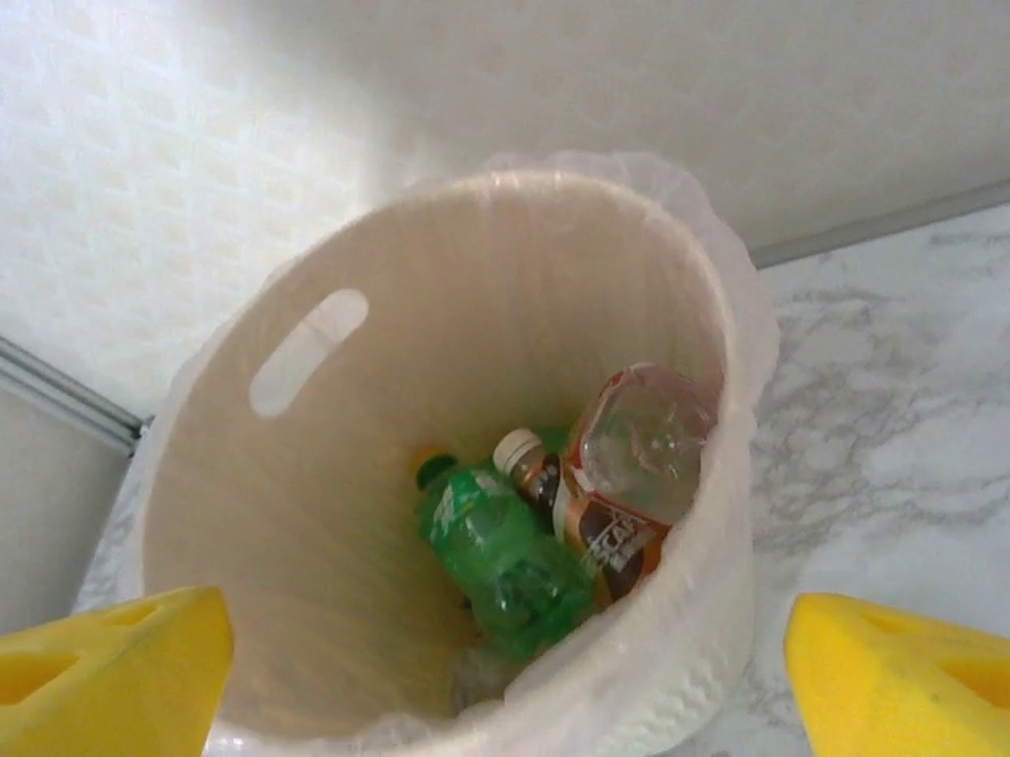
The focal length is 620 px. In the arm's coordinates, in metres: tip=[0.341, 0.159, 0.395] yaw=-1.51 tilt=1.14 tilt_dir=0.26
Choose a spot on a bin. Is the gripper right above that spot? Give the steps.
Bin: at (521, 314)
Spot straight below the gripper: below the picture
Error right in the picture ≈ -0.065 m
Error up in the picture ≈ 0.238 m
Picture right, in the arm's axes = (cos(yaw), sin(yaw)) = (cos(-1.51), sin(-1.51)) = (0.061, -0.998)
Picture up, in the arm's axes = (-sin(yaw), cos(yaw)) = (0.998, 0.061)
Move = error right × picture right + error up × picture up = -0.065 × (0.061, -0.998) + 0.238 × (0.998, 0.061) = (0.234, 0.079) m
Goal = tip + move = (0.341, 0.159) + (0.234, 0.079) = (0.575, 0.238) m
Distance to move = √(0.234² + 0.079²) = 0.247 m
Lined up (within 0.02 m)? 0.247 ≥ 0.02, so no
